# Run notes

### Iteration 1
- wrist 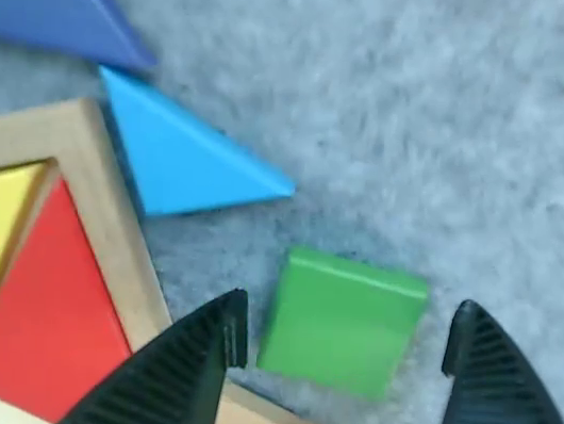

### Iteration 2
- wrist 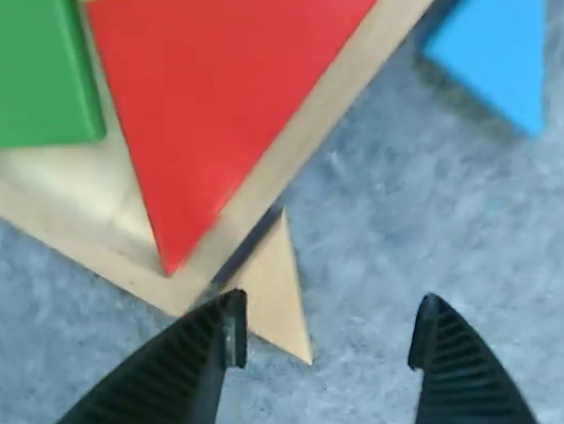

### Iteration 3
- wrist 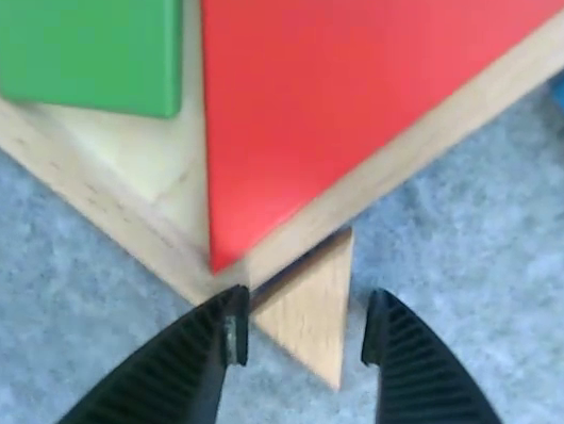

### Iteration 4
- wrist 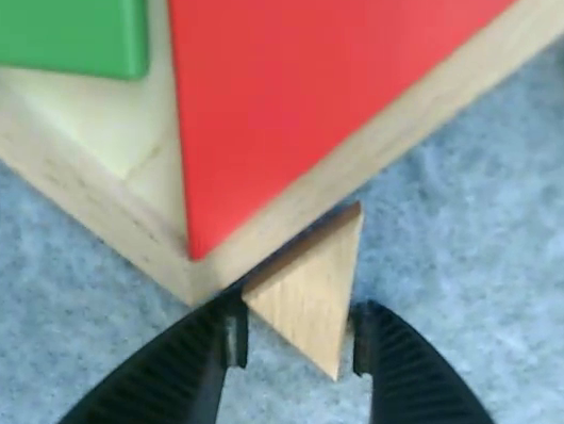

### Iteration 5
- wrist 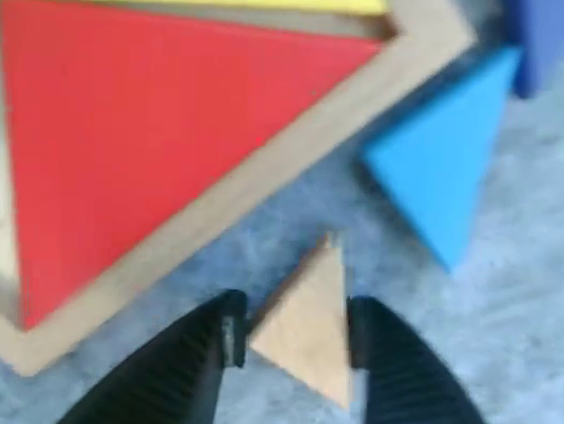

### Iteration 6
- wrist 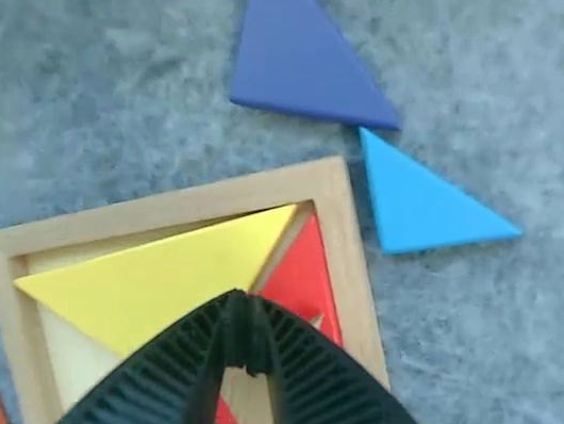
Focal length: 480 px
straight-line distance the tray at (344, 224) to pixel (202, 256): 4.1cm
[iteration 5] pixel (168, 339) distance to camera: 10.0cm
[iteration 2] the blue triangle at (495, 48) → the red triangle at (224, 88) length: 5.8cm
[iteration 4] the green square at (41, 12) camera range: 7.7cm
